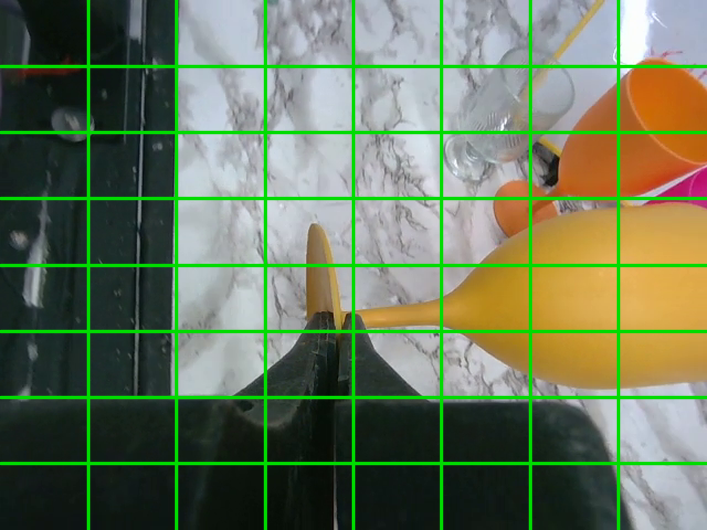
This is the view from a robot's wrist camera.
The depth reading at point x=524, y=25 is 53.7 cm.
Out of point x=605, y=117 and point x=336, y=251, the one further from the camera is point x=336, y=251.
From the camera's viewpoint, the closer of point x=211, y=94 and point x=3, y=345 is point x=3, y=345.
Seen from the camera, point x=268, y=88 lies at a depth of 40.7 cm.
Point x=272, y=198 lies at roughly 37.2 cm from the camera.
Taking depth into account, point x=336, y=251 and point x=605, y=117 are 22.3 cm apart.
